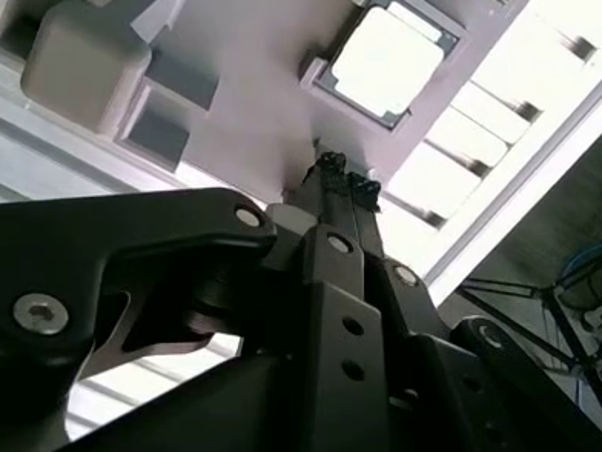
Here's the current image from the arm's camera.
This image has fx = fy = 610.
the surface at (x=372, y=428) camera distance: 7.5 centimetres
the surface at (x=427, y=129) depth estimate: 32.9 centimetres
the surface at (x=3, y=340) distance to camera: 6.6 centimetres
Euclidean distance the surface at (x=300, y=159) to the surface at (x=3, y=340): 27.7 centimetres
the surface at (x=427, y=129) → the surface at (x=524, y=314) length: 114.4 centimetres
